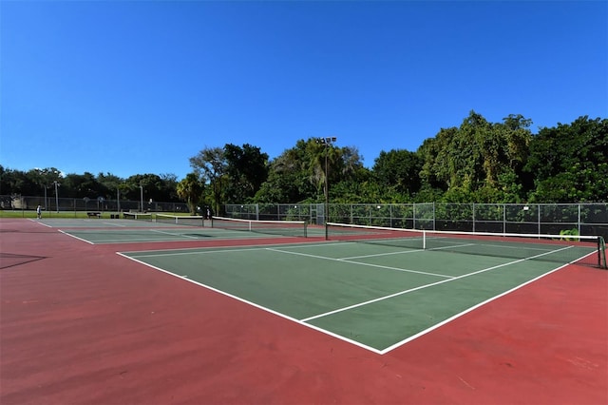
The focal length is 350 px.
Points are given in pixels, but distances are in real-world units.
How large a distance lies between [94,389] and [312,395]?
7.27 ft

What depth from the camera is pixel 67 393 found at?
350 centimetres

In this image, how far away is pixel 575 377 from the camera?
13.2ft

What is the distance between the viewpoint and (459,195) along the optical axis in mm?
30547

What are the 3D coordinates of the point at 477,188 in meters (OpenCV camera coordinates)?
(17.68, -1.40, 35.84)

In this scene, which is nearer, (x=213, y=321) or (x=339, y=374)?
(x=339, y=374)

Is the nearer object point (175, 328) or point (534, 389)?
point (534, 389)

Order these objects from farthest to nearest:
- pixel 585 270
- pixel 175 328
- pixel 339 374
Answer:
1. pixel 585 270
2. pixel 175 328
3. pixel 339 374

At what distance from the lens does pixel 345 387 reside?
146 inches

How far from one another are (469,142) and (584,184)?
1183cm

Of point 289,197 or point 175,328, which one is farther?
point 289,197

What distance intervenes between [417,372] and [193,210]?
5990 cm

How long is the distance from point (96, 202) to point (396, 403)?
291ft

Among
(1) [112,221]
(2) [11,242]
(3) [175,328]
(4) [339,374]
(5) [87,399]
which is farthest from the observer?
(1) [112,221]

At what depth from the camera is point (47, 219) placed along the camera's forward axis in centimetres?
4697

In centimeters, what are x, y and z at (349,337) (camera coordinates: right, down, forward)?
(66, 196, 512)

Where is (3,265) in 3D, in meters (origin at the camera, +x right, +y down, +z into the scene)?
(-9.17, 1.93, 10.72)

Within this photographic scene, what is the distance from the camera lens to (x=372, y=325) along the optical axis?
18.5ft

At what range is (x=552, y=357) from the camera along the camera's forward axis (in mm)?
4555

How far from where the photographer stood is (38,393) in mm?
3500

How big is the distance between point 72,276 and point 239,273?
14.4ft

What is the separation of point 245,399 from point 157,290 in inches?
206

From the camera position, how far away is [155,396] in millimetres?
3449
